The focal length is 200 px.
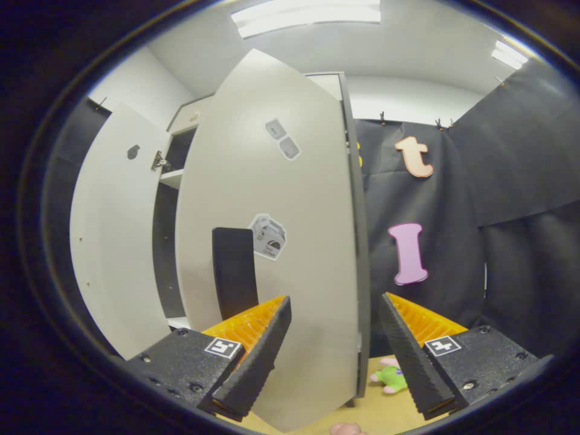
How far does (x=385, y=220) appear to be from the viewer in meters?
0.770

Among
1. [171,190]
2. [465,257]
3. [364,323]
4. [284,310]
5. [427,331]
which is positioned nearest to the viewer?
[427,331]

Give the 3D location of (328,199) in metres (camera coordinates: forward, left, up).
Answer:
(0.285, -0.057, 0.031)

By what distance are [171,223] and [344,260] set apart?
0.493 meters

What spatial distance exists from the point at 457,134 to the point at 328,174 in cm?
108.4

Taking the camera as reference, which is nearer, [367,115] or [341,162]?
[341,162]

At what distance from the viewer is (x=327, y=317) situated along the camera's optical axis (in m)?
0.252

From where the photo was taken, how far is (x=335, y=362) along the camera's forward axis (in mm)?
241

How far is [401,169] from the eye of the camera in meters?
0.807

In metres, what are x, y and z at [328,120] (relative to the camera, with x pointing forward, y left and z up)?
(0.315, -0.062, 0.207)

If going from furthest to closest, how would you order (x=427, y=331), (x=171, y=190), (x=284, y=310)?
(x=171, y=190) → (x=284, y=310) → (x=427, y=331)

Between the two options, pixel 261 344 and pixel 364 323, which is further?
pixel 364 323

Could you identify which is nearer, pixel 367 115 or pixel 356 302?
pixel 356 302

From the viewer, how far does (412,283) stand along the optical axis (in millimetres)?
680

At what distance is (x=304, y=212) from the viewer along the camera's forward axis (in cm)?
26.4

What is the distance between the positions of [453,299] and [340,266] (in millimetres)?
852

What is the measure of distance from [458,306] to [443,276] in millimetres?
236

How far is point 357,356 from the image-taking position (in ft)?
0.838

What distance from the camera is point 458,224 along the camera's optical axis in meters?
0.667

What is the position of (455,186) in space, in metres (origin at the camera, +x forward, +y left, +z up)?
(0.704, -0.828, 0.190)

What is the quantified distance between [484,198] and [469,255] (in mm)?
340

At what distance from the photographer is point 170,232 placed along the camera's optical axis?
19.12 inches

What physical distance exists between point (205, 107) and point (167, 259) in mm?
498
